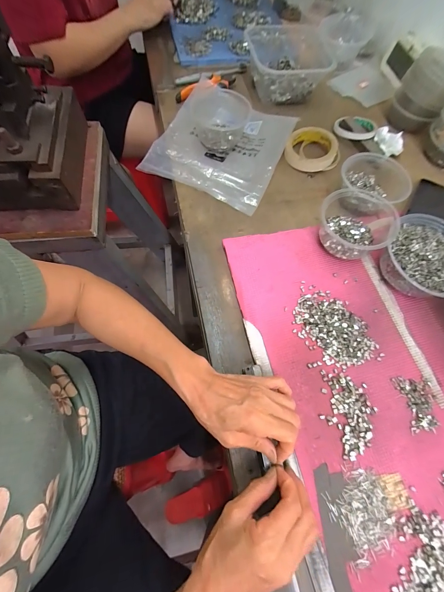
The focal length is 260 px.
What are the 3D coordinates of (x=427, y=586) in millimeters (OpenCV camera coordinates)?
(214, 303, 271)

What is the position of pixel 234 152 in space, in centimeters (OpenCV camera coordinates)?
(2.6, -28.7, 52.0)

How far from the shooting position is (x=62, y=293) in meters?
0.310

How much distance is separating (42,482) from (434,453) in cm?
44.6

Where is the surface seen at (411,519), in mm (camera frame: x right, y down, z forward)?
(216, 255, 297)

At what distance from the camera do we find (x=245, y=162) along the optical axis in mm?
512

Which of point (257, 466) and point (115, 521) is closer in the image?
point (257, 466)

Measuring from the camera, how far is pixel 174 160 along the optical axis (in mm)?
500

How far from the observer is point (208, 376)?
300 millimetres

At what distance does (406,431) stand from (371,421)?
0.048 metres

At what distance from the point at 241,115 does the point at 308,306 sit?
1.362 ft

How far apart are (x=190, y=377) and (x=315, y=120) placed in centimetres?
58.8

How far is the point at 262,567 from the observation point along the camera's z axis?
214 mm

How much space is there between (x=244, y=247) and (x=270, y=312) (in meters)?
0.117

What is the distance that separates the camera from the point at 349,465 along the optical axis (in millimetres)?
316

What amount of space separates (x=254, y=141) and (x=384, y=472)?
58.4 cm

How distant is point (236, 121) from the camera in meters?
0.526

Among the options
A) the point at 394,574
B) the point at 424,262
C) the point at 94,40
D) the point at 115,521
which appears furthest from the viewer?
the point at 94,40

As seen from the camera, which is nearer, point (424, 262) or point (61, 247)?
point (424, 262)

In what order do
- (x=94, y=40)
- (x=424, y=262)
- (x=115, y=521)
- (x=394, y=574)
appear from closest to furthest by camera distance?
1. (x=394, y=574)
2. (x=424, y=262)
3. (x=115, y=521)
4. (x=94, y=40)

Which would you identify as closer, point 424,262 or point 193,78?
point 424,262

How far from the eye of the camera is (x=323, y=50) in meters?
0.620

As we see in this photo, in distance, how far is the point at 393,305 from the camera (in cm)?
40.5
